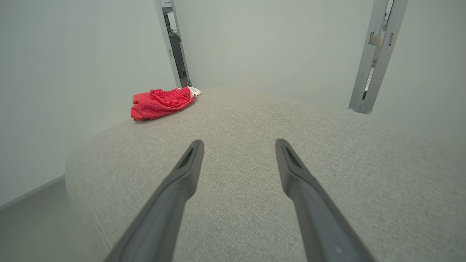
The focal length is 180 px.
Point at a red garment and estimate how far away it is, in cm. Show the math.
Pixel: (157, 103)
Endpoints: (130, 111), (190, 92)
Size in pixels = sqrt((190 - 130)**2 + (111 - 92)**2) = 63 px
True size ~ 15.8 cm
Distance from the camera = focal length * true size / size in pixels = 180 * 15.8 / 63 = 45.1 cm
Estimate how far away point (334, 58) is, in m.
0.641
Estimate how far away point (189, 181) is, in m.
0.084
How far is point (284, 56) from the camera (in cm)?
76.1
